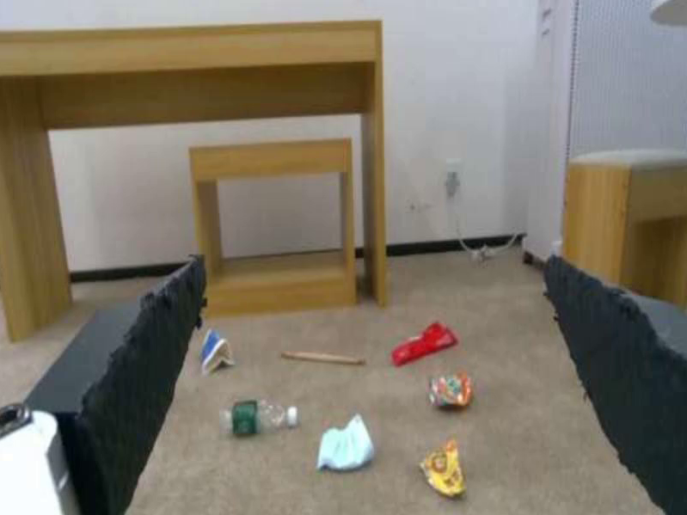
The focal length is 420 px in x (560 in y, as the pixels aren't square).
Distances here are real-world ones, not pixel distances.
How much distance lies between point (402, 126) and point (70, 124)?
4.957ft

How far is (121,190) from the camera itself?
2052 mm

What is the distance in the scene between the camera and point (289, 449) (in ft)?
2.911

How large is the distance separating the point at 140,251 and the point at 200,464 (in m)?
1.470

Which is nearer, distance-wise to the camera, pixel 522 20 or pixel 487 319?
pixel 487 319

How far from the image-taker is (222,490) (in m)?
0.791

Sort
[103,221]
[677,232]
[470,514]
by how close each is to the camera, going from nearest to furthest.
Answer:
[470,514] < [677,232] < [103,221]

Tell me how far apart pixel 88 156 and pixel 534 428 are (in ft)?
6.913

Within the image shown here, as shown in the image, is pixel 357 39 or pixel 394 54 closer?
pixel 357 39

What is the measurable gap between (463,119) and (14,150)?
1969 mm

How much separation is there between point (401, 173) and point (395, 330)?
96.7 cm

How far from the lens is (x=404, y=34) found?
210.4 centimetres

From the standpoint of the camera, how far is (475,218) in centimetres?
227.7

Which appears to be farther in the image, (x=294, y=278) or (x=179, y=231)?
(x=179, y=231)

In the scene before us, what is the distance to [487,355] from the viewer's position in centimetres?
122.0

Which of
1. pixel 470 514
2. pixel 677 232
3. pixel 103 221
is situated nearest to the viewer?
pixel 470 514

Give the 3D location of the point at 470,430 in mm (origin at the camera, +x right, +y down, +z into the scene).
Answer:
(285, 290, 918)

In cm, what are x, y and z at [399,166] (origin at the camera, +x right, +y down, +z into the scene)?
(29.6, -36.3, 220.6)

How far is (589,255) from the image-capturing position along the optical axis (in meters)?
1.397

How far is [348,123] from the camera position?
7.104 feet

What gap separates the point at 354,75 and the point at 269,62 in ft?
1.531

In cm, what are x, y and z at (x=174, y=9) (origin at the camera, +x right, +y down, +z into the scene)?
(-80.4, -89.0, 199.3)

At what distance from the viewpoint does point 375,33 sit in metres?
1.471
